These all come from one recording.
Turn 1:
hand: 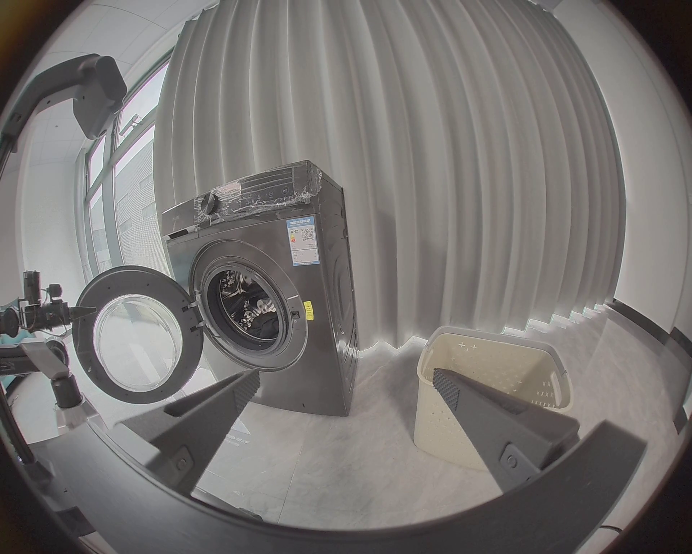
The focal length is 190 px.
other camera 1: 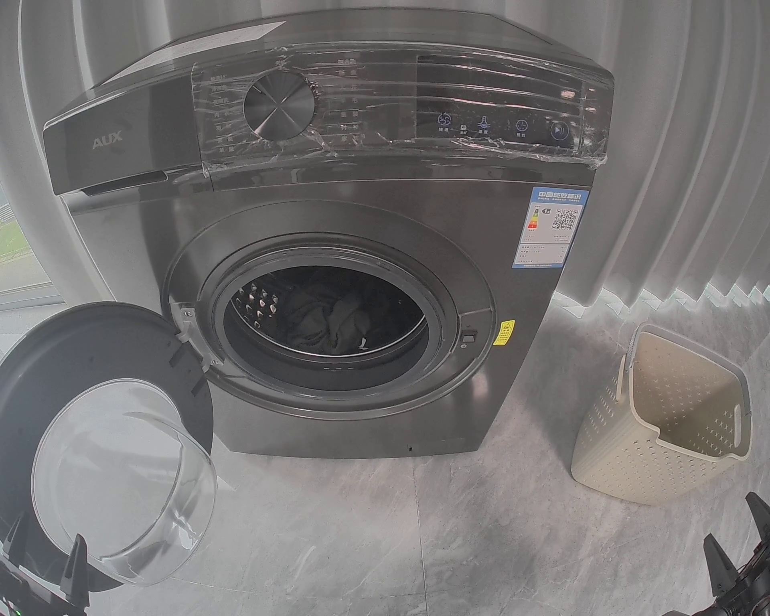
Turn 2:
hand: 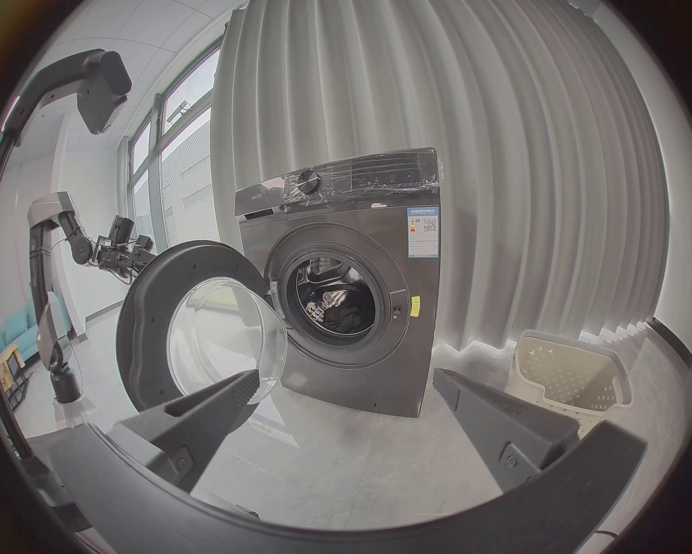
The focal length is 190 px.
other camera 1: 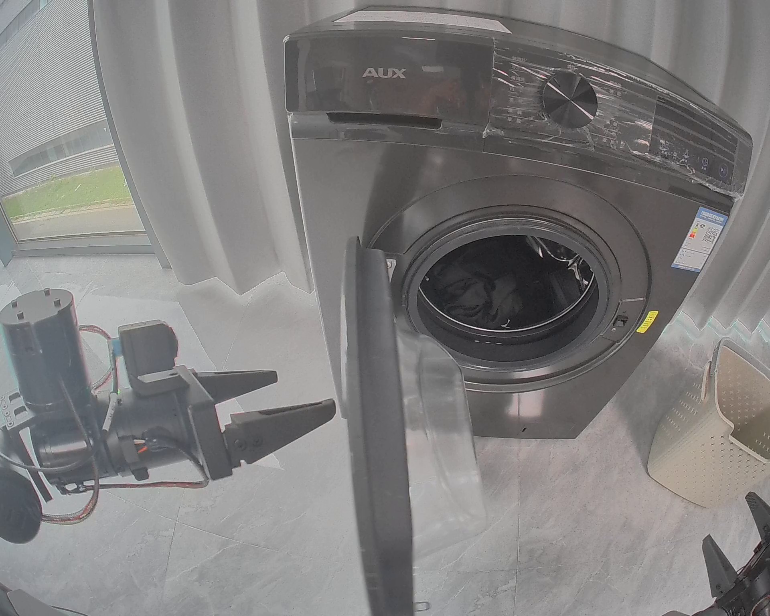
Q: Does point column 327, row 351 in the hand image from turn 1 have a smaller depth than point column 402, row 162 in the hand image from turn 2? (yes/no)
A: no
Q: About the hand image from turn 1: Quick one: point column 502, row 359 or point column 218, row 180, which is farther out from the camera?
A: point column 218, row 180
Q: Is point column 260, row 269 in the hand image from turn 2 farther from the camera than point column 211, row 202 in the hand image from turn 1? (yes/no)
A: yes
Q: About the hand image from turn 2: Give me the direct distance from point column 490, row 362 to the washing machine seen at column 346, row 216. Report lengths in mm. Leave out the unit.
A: 968
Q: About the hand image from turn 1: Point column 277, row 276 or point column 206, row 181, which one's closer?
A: point column 277, row 276
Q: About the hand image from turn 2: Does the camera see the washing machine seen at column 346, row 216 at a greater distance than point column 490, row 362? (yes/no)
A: no
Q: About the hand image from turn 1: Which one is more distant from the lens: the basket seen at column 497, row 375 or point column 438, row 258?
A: point column 438, row 258
